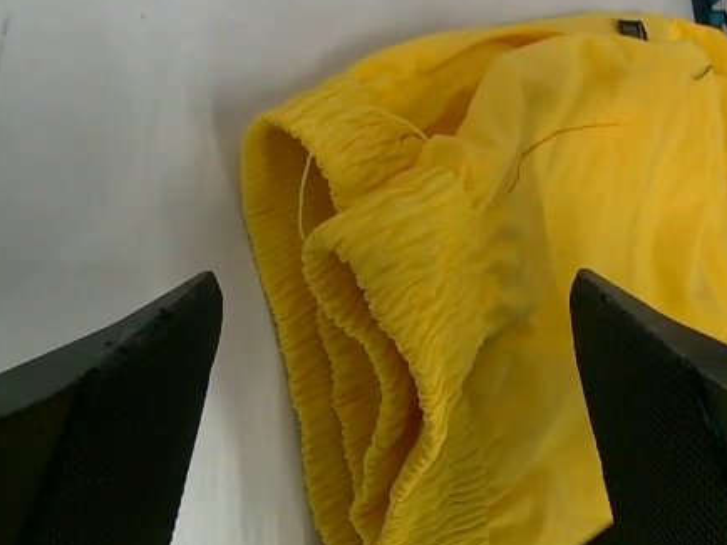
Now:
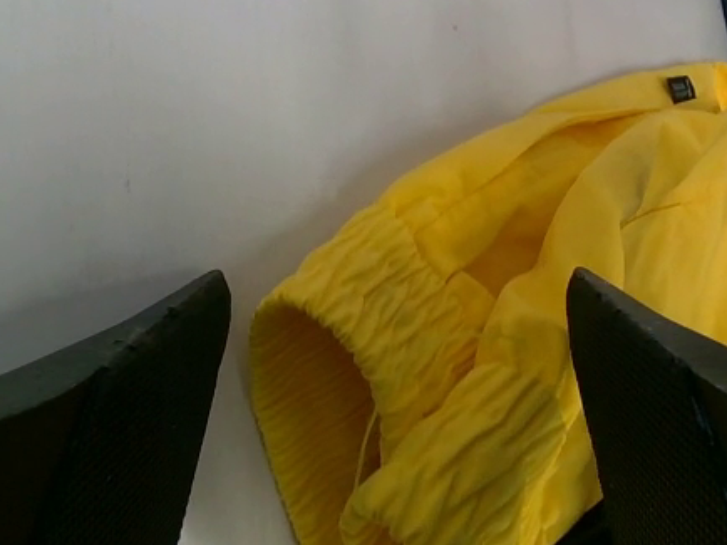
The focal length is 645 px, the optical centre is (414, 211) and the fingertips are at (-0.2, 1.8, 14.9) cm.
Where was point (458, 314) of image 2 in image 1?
[404, 160]
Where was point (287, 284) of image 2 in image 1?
[269, 112]
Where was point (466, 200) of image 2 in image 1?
[418, 79]
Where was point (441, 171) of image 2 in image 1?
[398, 55]
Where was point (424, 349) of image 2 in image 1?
[373, 172]
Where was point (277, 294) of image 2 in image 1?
[261, 116]
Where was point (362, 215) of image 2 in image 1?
[332, 79]
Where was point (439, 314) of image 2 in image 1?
[389, 156]
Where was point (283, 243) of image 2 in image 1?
[270, 95]
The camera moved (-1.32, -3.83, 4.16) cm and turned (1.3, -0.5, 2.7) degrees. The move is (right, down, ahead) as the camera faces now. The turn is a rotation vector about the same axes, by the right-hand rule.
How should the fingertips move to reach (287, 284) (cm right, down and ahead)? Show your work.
In image 1: (269, 112)
Lens distortion: small
With the camera's turn undone = (269, 112) rotated by (-1.3, 0.5, -2.7) degrees = (271, 134)
Parallax in y = 134 − 284 = -150 px
Pixels from centre = 134 − 211 = -77 px
Depth = (focal length × move down − pixels from centre × move ahead) ÷ parallax = (645 × (-3.83) − (-77) × 4.16) ÷ (-150) = (-2470.35 − (-320.32)) ÷ (-150) = -2150.03 ÷ (-150) = 14.3 cm
Right of the camera = (x − centre x) × depth ÷ focal length = (287 − 414) × 14.3 ÷ 645 = -2.8 cm
Down from the camera = (y − centre y) × depth ÷ focal length = (284 − 211) × 14.3 ÷ 645 = 1.6 cm
Offset = (right, down, depth) − fingertips = (-2.8, 1.6, 14.3) − (-0.2, 1.8, 14.9) = (-2.6, -0.2, -0.6) cm
Between the fingers? maybe
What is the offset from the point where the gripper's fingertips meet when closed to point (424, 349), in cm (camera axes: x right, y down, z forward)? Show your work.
In image 1: (373, 172)
Lens distortion: small
With the camera's turn undone = (373, 172) rotated by (-1.3, 0.5, -2.7) degrees = (377, 189)
Parallax in y = 189 − 349 = -160 px
Pixels from centre = 189 − 211 = -22 px
Depth = (focal length × move down − pixels from centre × move ahead) ÷ parallax = (645 × (-3.83) − (-22) × 4.16) ÷ (-160) = (-2470.35 − (-91.52)) ÷ (-160) = -2378.83 ÷ (-160) = 14.9 cm
Right of the camera = (x − centre x) × depth ÷ focal length = (424 − 414) × 14.9 ÷ 645 = 0.2 cm
Down from the camera = (y − centre y) × depth ÷ focal length = (349 − 211) × 14.9 ÷ 645 = 3.2 cm
Offset = (right, down, depth) − fingertips = (0.2, 3.2, 14.9) − (-0.2, 1.8, 14.9) = (0.4, 1.4, 0.0) cm
Between the fingers? yes
